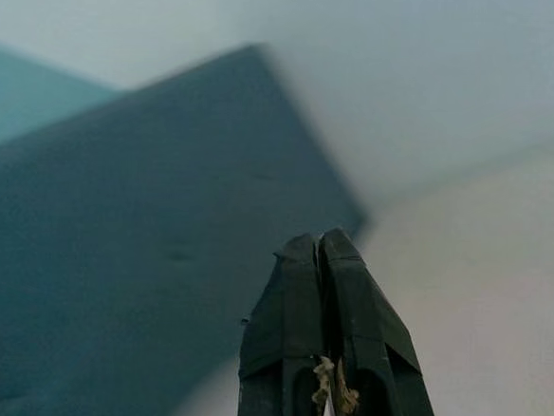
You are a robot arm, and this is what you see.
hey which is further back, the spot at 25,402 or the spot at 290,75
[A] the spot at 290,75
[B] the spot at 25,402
[A] the spot at 290,75
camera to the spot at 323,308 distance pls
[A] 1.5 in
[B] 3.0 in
[B] 3.0 in
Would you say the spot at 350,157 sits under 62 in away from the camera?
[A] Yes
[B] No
[A] Yes
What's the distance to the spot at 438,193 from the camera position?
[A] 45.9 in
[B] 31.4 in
[B] 31.4 in
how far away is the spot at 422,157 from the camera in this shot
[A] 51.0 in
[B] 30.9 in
[B] 30.9 in
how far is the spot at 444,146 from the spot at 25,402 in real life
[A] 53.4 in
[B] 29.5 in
[B] 29.5 in
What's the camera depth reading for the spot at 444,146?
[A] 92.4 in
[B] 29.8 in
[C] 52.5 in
[B] 29.8 in
